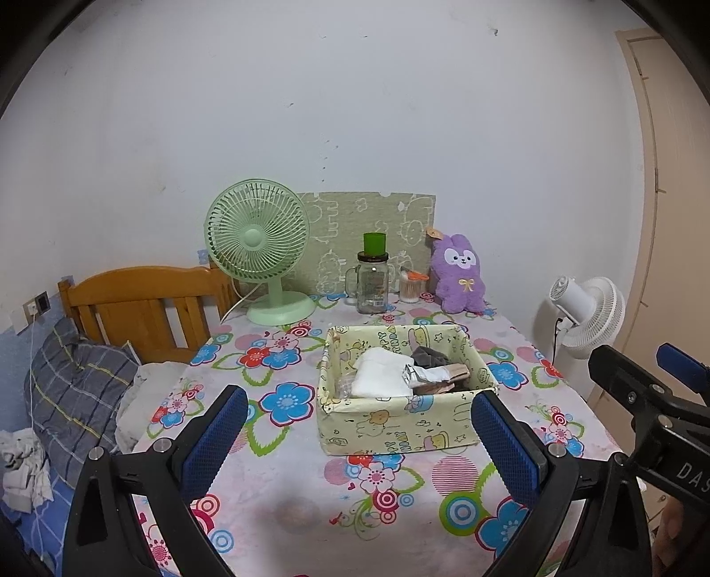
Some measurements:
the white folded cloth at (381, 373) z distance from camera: 32.4 centimetres.
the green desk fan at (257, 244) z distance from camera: 48.2 centimetres.
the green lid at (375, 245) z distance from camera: 60.1 centimetres.
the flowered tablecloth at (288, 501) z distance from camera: 23.5 centimetres.
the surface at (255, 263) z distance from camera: 50.4 centimetres.
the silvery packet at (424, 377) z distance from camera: 30.0 centimetres.
